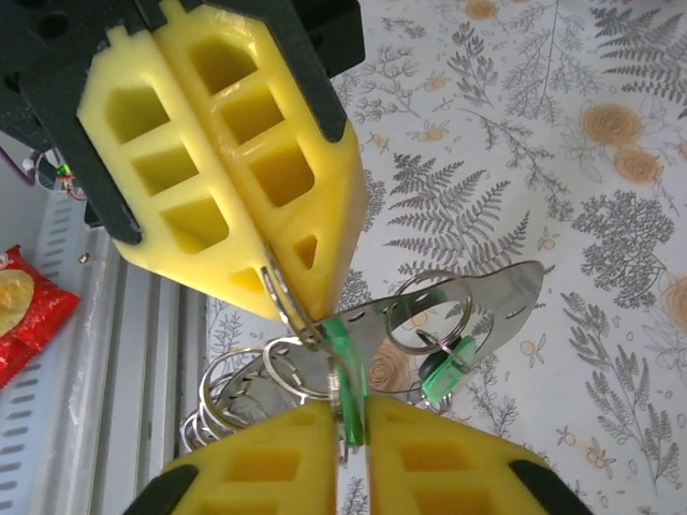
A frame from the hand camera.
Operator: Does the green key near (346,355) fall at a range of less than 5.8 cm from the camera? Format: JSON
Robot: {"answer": false}
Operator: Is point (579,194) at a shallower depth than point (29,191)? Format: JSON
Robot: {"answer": true}
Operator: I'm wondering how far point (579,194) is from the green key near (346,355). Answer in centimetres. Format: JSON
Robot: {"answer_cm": 26.9}
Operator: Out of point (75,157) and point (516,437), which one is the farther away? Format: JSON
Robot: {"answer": "point (516,437)"}
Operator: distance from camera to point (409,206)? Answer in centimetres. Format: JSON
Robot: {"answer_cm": 31.1}
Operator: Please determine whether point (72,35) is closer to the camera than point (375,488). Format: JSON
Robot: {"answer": false}
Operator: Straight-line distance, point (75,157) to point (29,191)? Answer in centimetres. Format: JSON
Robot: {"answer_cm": 40.3}
